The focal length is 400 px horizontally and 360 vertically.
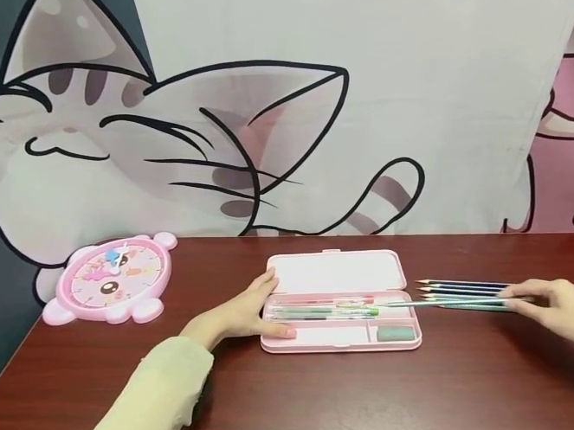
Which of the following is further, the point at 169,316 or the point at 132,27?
the point at 169,316

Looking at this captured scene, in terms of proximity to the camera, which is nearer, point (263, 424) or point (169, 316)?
point (263, 424)

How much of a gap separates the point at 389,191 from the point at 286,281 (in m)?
0.219

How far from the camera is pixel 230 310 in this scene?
48.9 centimetres

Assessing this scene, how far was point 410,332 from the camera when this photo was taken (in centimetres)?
51.0

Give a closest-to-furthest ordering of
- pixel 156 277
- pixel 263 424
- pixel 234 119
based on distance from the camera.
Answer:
pixel 263 424 → pixel 234 119 → pixel 156 277

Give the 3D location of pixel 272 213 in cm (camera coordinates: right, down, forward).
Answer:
(-2.3, -0.4, 66.3)

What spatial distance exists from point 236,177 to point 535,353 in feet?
1.558

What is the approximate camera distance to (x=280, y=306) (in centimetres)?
56.5

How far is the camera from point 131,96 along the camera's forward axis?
0.548 metres

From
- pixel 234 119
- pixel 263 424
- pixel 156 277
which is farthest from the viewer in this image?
pixel 156 277

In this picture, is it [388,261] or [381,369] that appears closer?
[381,369]

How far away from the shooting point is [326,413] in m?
0.449

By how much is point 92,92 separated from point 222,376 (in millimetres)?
456

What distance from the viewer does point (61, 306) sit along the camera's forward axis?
0.594 m

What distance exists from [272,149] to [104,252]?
1.124ft

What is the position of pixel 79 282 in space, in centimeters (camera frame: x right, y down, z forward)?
(-31.5, 11.3, 62.2)

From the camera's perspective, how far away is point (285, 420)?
449 mm

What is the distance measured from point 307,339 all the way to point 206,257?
0.816 ft

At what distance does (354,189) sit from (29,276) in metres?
0.491

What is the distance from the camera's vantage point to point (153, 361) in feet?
1.257

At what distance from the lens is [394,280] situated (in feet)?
1.892

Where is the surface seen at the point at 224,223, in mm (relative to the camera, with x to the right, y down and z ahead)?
(-105, 16, 681)
